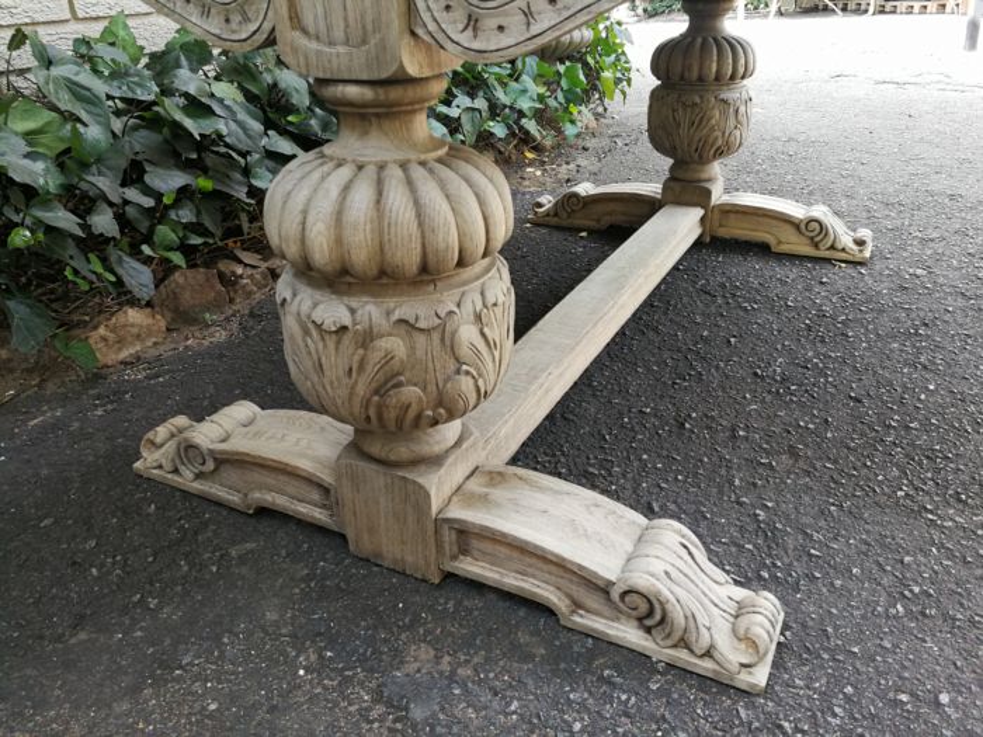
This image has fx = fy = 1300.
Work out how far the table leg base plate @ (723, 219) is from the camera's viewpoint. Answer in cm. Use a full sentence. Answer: Looking through the camera, the table leg base plate @ (723, 219) is about 247.2 centimeters away.
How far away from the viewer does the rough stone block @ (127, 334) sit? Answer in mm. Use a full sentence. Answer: Relative to the camera, the rough stone block @ (127, 334) sits at a depth of 1997 millimeters.
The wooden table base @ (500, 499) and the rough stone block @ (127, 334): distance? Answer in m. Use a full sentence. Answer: The straight-line distance between the wooden table base @ (500, 499) and the rough stone block @ (127, 334) is 0.831 meters.
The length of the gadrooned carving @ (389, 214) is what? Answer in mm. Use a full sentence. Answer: The longest side of the gadrooned carving @ (389, 214) is approximately 232 millimeters.
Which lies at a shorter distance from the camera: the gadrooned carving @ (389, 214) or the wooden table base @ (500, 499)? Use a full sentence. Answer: Comparing how far the gadrooned carving @ (389, 214) and the wooden table base @ (500, 499) are from the camera, the nearer is the gadrooned carving.
